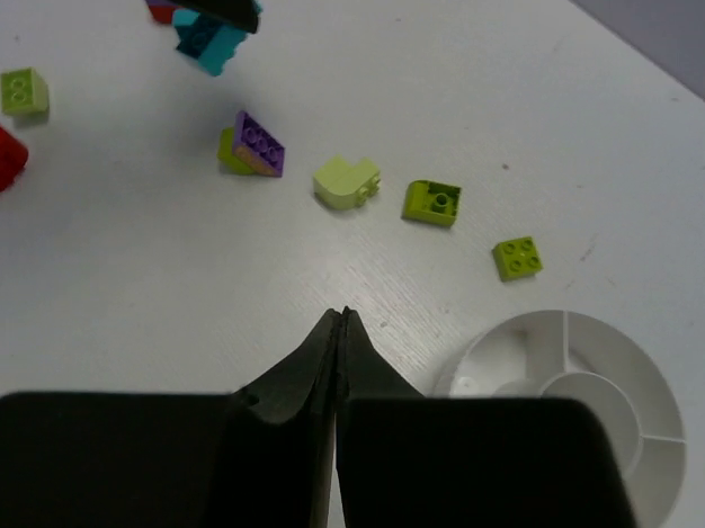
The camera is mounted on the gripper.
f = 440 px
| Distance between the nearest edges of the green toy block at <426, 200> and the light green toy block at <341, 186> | 2.6 centimeters |
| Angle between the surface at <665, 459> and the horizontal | 50° |
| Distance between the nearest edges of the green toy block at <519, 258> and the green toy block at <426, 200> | 4.2 centimeters |
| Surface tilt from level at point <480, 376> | 5° |
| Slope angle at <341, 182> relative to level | 6° |
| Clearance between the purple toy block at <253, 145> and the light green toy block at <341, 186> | 3.7 centimeters |
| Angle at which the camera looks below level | 72° |
